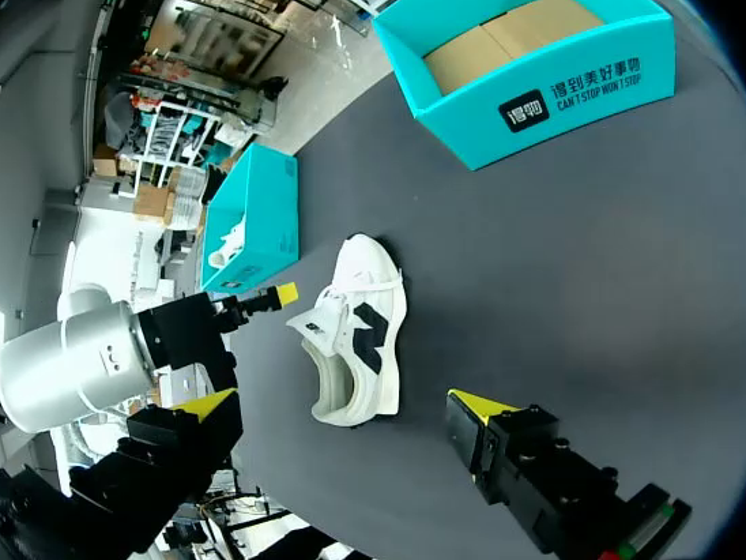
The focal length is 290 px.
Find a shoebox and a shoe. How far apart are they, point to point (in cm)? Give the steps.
Shoebox: at (257, 194), depth: about 60.3 cm
Shoe: at (354, 322), depth: about 38.7 cm
Difference across the image: about 33.5 cm
Depth difference = 60.3 - 38.7 = 21.6 cm
Straight-line distance = sqrt(difference across the image^2 + depth difference^2) = sqrt(33.5^2 + 21.6^2) = 39.9 cm
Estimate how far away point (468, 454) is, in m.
0.079
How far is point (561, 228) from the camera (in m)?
0.253
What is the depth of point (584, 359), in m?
0.221
